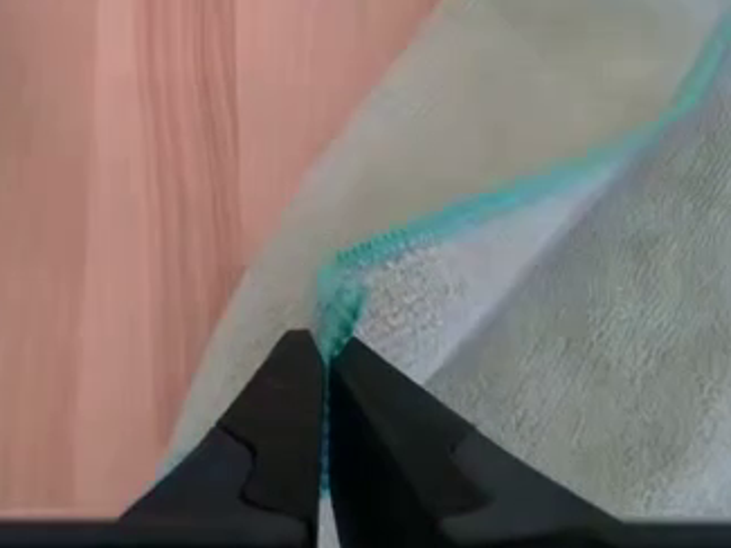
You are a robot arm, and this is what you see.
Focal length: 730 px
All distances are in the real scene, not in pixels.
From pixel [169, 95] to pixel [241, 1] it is 1.8 inches.
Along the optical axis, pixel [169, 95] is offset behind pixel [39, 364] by 1.3 inches.
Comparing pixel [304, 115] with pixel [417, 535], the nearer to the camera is pixel [417, 535].
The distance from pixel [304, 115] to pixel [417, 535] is 7.4 inches.
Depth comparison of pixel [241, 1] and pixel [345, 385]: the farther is pixel [241, 1].
